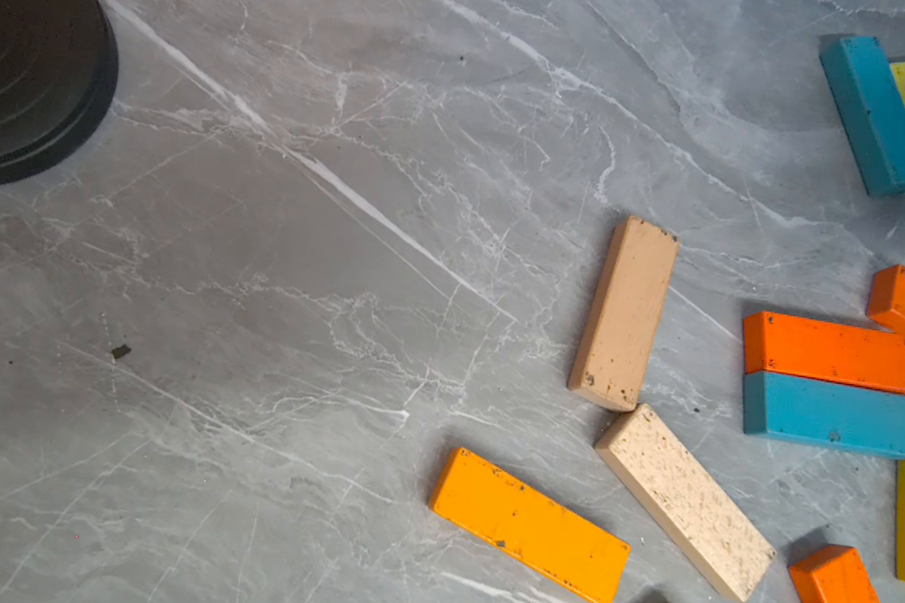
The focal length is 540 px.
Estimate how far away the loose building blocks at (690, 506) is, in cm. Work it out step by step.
True size ≈ 9.2 cm
Edge pixels: (615, 420), (757, 584)
Apparent size = √((757 - 615)² + (584 - 420)²) = 217 px
Distance = focal length × true size / apparent size = 540 × 9.2 / 217 = 22.9 cm
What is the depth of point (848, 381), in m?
0.272
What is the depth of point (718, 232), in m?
0.294
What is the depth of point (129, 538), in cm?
21.5
